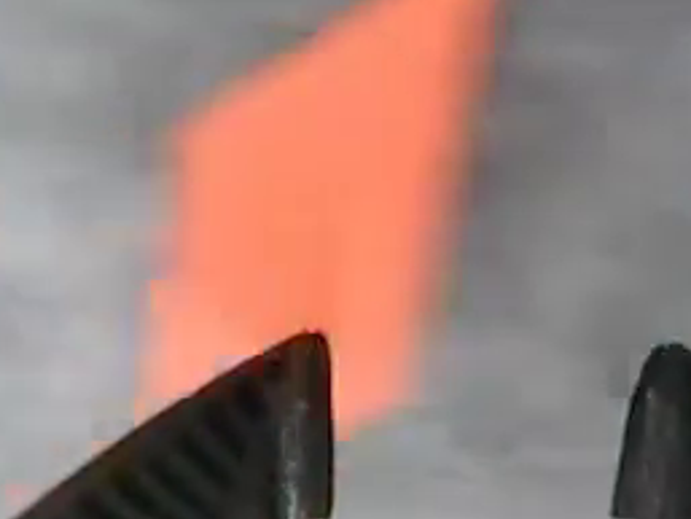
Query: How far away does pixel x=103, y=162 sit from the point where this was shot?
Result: 13.2 cm.
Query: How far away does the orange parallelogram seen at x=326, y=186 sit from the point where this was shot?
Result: 13.0 cm.
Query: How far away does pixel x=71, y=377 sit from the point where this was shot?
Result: 14.3 cm.
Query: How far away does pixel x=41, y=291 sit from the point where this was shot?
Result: 14.0 cm.
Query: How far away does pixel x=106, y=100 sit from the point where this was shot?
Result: 13.0 cm.
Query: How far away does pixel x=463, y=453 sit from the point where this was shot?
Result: 13.7 cm.
